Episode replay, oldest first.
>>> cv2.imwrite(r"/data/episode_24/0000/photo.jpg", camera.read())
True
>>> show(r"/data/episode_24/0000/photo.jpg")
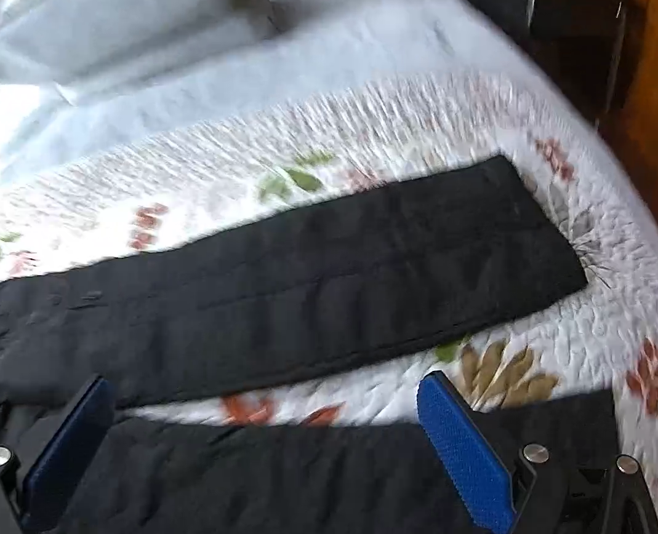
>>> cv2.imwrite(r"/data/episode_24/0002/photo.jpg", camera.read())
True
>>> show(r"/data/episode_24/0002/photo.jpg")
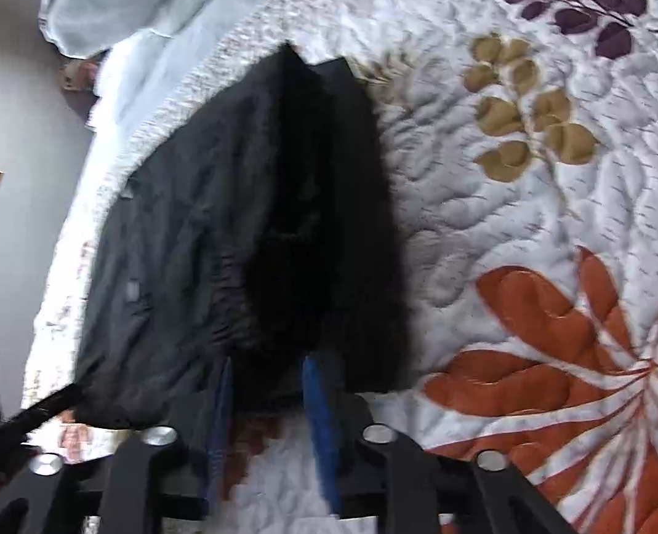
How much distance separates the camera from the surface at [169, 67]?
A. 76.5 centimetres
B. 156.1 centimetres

A

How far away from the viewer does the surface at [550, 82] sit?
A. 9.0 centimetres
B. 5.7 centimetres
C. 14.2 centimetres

C

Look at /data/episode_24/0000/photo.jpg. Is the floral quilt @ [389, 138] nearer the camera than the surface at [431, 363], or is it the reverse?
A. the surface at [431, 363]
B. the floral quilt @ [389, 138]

A

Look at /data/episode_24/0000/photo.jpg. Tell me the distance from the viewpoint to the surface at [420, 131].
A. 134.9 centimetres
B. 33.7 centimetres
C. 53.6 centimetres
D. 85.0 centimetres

C

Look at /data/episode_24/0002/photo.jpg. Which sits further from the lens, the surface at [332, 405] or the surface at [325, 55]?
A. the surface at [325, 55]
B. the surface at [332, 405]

A

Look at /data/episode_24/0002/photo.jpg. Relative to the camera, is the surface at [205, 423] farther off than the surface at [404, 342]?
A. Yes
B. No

B

